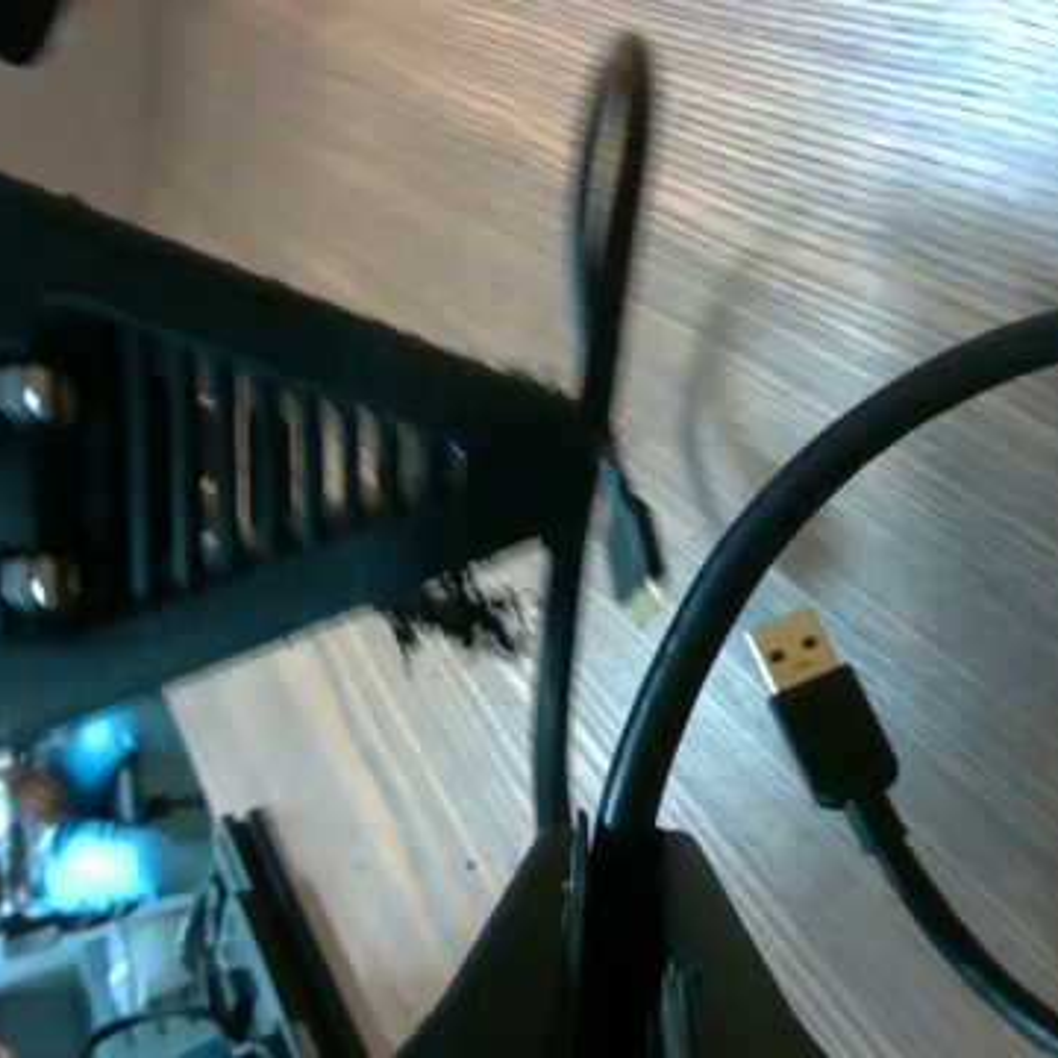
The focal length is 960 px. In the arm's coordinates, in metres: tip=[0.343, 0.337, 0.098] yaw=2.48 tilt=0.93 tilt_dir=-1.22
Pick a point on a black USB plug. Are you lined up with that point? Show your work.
Black USB plug: pixel (824, 709)
Going straight down, the gripper lands at: (846, 807)
Offset right in the picture ≈ -0.002 m
Offset up in the picture ≈ 0.012 m
Picture right, in the arm's axes = (cos(yaw), sin(yaw)) = (cos(2.48), sin(2.48)) = (-0.789, 0.614)
Picture up, in the arm's axes = (-sin(yaw), cos(yaw)) = (-0.614, -0.789)
Move = offset right × picture right + offset up × picture up = -0.002 × (-0.789, 0.614) + 0.012 × (-0.614, -0.789) = (-0.006, -0.011) m
Target = tip + move = (0.343, 0.337) + (-0.006, -0.011) = (0.337, 0.326) m
Distance to move = √((-0.006)² + (-0.011)²) = 0.013 m
Lined up (within 0.02 m)? 0.013 < 0.02, so yes
